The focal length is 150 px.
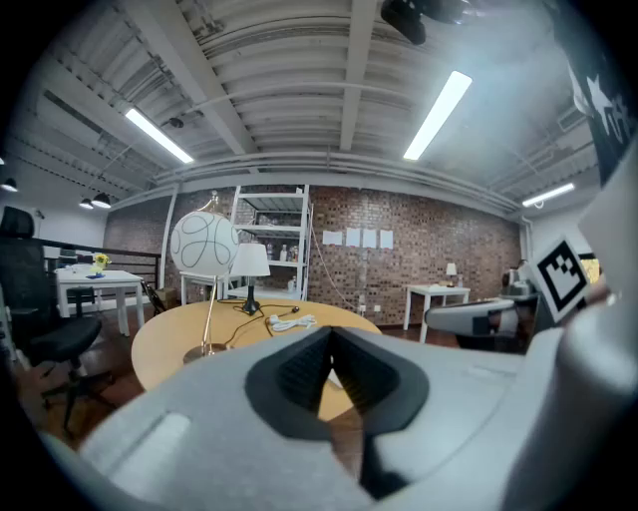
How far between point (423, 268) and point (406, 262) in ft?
1.044

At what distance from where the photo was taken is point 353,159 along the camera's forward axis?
5.875 feet

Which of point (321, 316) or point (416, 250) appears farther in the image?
point (416, 250)

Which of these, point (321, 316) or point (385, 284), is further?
point (385, 284)

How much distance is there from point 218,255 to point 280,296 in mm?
1394

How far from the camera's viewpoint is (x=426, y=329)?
1.548 meters

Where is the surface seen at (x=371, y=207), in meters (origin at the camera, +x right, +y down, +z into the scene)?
(0.718, -0.684, 2.107)

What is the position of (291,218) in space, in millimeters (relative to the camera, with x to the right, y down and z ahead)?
(-448, -509, 2104)

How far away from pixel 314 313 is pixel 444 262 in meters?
2.388

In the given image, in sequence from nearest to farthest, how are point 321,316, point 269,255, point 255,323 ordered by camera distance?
point 255,323 < point 321,316 < point 269,255

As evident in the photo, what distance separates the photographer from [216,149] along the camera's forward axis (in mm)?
1792

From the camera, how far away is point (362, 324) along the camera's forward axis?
64.8 centimetres

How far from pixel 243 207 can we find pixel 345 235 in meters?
1.614

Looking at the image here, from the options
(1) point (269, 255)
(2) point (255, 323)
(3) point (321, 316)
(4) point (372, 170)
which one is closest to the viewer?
(2) point (255, 323)

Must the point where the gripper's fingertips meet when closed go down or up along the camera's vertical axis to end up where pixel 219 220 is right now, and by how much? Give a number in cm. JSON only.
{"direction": "up", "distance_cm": 10.6}

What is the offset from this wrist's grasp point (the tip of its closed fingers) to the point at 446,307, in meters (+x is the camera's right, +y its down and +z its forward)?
(0.142, 0.013, 0.036)

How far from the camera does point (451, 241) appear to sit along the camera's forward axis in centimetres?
205.6

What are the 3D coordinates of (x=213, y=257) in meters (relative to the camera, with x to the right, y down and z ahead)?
(-0.161, 0.007, 0.194)

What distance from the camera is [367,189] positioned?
2.122m

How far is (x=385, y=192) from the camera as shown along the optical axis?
211.8 cm

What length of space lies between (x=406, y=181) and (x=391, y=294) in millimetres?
1800

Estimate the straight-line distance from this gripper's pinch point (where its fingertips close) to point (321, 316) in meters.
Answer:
0.680

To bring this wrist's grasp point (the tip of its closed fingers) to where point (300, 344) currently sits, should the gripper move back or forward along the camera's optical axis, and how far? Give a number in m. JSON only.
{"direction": "back", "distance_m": 0.028}

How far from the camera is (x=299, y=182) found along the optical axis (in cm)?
211.6

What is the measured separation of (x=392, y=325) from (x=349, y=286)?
914mm

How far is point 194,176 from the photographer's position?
204.4 cm
